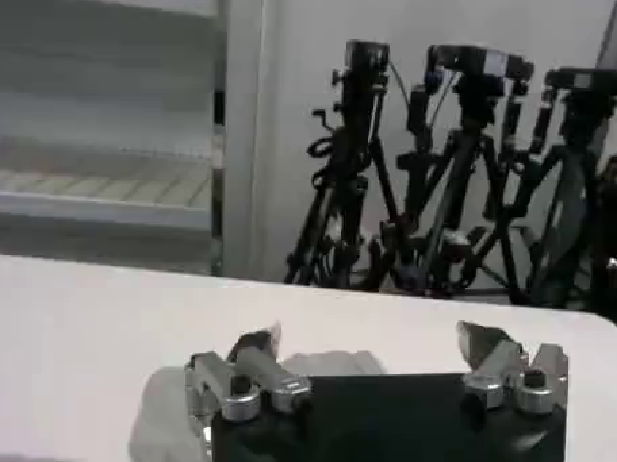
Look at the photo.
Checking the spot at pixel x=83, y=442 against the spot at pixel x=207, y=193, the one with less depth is the spot at pixel x=83, y=442.
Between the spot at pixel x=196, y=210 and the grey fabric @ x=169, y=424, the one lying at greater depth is the spot at pixel x=196, y=210.
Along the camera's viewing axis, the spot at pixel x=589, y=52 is 52.9 inches out.
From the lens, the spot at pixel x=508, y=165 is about 42.5 inches away.
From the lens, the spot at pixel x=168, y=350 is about 14.4 inches away.
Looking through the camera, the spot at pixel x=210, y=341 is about 14.9 inches away.
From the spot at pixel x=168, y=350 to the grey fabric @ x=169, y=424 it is 3.2 inches.
